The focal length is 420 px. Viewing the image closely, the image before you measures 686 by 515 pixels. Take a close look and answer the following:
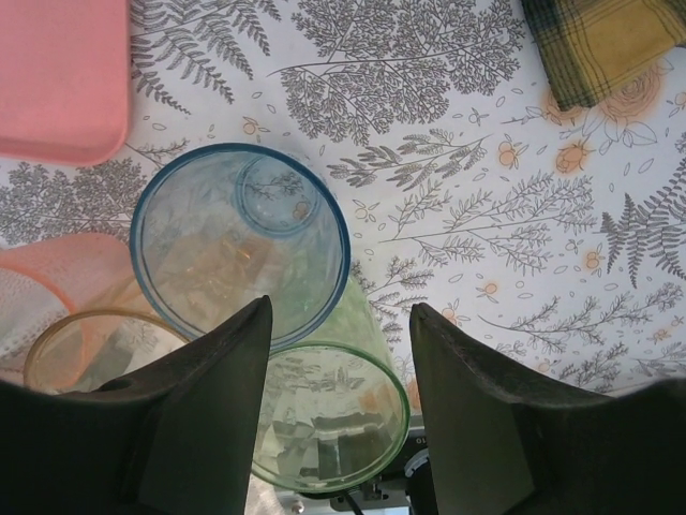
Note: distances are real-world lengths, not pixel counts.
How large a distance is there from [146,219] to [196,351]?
80 mm

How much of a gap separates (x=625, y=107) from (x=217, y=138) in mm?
274

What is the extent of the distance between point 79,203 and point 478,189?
0.277m

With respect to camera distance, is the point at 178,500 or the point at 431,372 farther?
the point at 431,372

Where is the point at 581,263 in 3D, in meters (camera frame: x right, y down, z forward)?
(0.179, 0.006, 0.317)

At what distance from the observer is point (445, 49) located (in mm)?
265

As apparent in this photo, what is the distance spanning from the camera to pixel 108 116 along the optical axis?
10.52 inches

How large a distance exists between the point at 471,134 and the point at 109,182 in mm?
247

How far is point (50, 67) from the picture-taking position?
257mm

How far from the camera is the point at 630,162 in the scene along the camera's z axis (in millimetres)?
293

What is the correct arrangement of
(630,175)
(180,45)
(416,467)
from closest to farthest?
(180,45) → (630,175) → (416,467)

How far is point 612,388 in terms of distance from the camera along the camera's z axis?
357mm

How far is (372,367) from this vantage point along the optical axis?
17.8 centimetres

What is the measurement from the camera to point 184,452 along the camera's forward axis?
0.070 m

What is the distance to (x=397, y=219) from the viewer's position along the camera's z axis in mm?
300

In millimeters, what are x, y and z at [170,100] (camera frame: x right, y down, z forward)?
(-112, -100, 269)

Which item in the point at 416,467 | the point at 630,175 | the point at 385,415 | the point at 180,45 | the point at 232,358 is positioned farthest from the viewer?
the point at 416,467

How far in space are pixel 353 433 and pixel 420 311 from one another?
92 mm

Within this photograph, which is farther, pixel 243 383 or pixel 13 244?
pixel 13 244

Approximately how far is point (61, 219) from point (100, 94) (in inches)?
3.65

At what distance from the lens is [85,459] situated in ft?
0.161

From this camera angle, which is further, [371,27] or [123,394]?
[371,27]

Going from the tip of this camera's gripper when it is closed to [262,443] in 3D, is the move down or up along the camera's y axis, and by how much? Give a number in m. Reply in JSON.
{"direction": "down", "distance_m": 0.067}

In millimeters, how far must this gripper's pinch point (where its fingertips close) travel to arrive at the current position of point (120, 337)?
95

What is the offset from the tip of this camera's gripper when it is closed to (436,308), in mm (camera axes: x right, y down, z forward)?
(72, 21, 176)

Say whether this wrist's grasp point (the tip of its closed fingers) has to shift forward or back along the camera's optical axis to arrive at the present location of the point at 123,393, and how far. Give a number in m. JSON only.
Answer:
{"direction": "back", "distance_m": 0.083}

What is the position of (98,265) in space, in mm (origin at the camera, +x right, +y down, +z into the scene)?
(-147, 6, 248)
